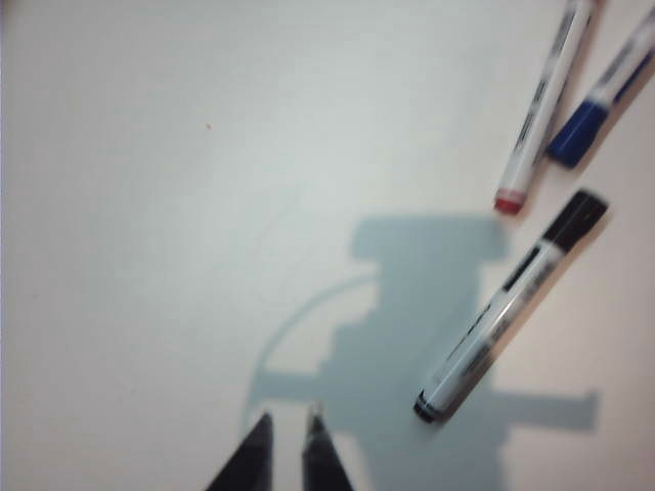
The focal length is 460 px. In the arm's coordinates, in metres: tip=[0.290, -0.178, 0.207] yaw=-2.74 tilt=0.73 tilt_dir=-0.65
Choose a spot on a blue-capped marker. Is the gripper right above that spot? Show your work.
Blue-capped marker: at (576, 137)
Going straight down, the gripper lands at: (448, 351)
Gap right in the image: about 0.066 m
Gap up in the image: about 0.111 m
Image right, in the arm's axes = (cos(yaw), sin(yaw)) = (cos(-2.74), sin(-2.74)) = (-0.920, -0.391)
Image up, in the arm's axes = (-sin(yaw), cos(yaw)) = (0.391, -0.920)
Move = gap right * image right + gap up * image up = 0.066 * (-0.920, -0.391) + 0.111 * (0.391, -0.920) = (-0.017, -0.128) m
Goal = tip + move = (0.290, -0.178) + (-0.017, -0.128) = (0.273, -0.306) m
Distance to move = sqrt((-0.017)^2 + (-0.128)^2) = 0.129 m
Lined up (within 0.02 m)? 0.129 >= 0.02, so no
